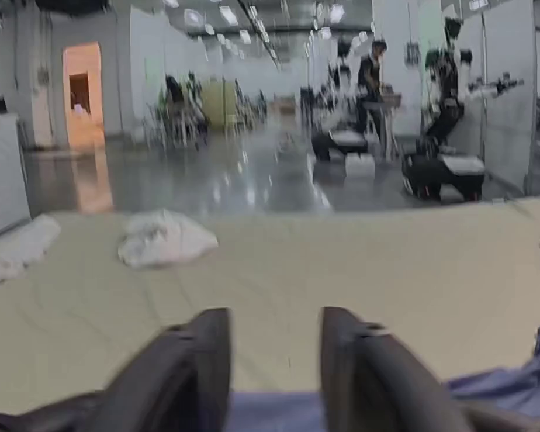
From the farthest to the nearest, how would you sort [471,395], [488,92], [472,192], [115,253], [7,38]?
[7,38], [472,192], [488,92], [115,253], [471,395]

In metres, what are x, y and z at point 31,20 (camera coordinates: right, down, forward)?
(-5.179, -3.942, 4.981)

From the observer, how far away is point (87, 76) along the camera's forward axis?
6.140m

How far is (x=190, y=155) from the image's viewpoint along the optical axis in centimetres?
499.7

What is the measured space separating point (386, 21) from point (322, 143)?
302.6cm

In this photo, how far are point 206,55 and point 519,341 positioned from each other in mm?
7730

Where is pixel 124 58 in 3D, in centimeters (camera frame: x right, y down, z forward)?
(-308.1, -319.0, 592.6)

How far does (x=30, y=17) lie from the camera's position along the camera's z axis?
495.6cm

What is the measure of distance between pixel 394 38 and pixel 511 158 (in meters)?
3.597

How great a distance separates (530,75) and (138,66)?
6.725 metres

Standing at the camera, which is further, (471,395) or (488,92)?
(488,92)

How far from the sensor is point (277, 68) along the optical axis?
6836mm

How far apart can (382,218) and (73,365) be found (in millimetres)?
862

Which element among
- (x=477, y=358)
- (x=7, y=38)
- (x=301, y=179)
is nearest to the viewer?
(x=477, y=358)

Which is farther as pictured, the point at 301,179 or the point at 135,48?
the point at 135,48

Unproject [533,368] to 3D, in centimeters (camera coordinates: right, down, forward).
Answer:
(34.4, 21.8, 32.1)

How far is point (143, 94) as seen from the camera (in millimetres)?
6333

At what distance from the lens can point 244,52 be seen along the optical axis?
6806 millimetres

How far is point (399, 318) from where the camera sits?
20.42 inches

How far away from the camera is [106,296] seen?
596 mm

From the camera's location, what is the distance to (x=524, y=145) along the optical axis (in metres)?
2.292

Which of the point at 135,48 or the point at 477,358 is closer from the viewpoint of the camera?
the point at 477,358

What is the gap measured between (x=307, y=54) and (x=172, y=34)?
3.156 metres
